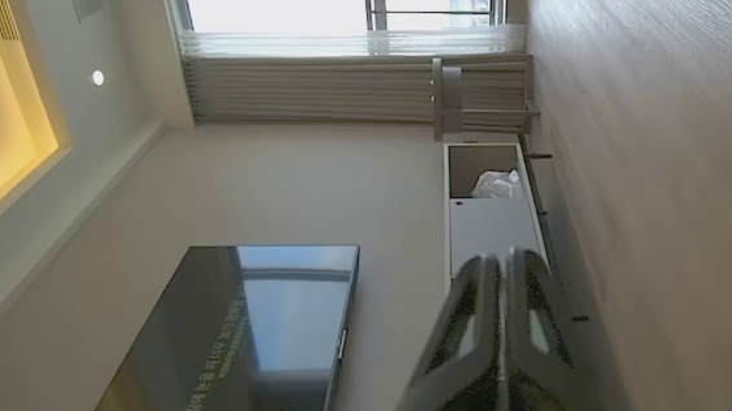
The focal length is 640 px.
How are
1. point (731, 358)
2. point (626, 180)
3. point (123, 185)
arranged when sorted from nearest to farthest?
1. point (731, 358)
2. point (626, 180)
3. point (123, 185)

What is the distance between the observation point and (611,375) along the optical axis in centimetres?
184.7

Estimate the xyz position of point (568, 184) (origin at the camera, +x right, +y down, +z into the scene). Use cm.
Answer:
(77.2, -7.4, 238.7)

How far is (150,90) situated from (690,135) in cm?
335.2

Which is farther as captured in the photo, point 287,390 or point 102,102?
point 102,102

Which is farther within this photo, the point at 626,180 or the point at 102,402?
the point at 102,402

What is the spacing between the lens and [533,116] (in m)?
3.196

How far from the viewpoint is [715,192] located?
1.077 meters

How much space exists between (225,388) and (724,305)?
153.9cm

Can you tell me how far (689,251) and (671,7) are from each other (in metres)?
0.515

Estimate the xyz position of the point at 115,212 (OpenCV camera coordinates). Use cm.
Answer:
(-112.8, 2.5, 328.7)

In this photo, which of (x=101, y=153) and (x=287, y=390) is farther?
(x=101, y=153)

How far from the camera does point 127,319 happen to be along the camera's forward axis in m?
2.632

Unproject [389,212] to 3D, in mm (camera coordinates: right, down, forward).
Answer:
(115, 32, 2944)

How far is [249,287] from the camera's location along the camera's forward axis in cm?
253.0

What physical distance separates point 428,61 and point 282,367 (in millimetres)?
1873

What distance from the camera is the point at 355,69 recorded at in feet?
11.642

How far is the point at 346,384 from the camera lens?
216.6 cm

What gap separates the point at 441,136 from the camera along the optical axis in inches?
133.40

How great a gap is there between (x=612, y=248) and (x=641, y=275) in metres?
0.275

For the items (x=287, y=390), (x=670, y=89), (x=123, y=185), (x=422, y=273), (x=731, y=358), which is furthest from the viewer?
(x=123, y=185)

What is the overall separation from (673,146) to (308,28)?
2920 millimetres

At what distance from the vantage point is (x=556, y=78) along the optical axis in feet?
8.390
